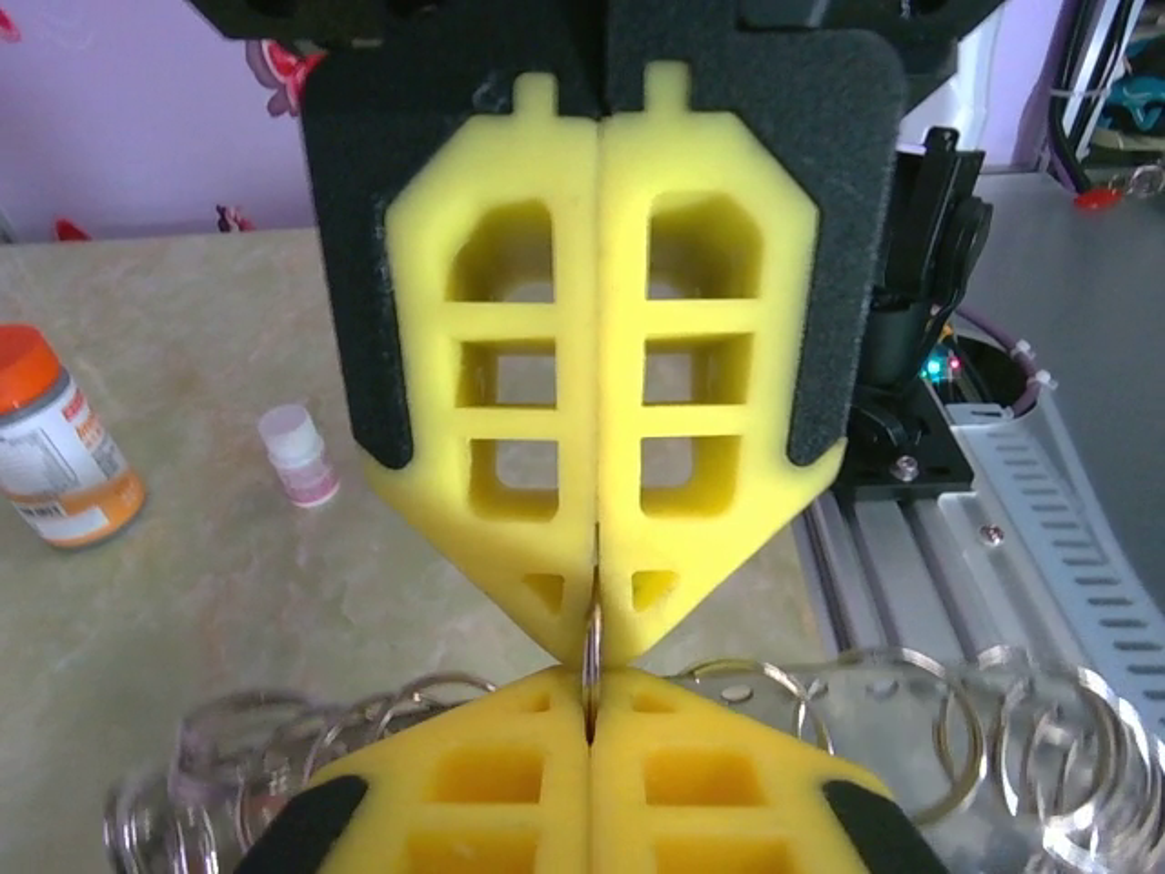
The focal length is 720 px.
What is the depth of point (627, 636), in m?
0.084
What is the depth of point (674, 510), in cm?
8.0
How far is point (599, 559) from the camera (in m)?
0.080
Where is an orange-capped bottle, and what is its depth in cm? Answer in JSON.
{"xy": [66, 477], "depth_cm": 34.6}
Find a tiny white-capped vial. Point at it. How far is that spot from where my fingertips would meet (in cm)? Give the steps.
Where the fingertips would meet: at (590, 660), depth ~ 9.5 cm
Tiny white-capped vial: at (293, 441), depth ~ 36.1 cm
Forward = object depth - fingertip depth = 36.1 - 9.5 = 26.6 cm
Right of the fingertips ~ -14.7 cm
Down from the fingertips ~ -2.7 cm
Straight-line distance = sqrt(forward**2 + right**2 + down**2) = sqrt(26.6**2 + (-14.7)**2 + (-2.7)**2) = 30.5 cm
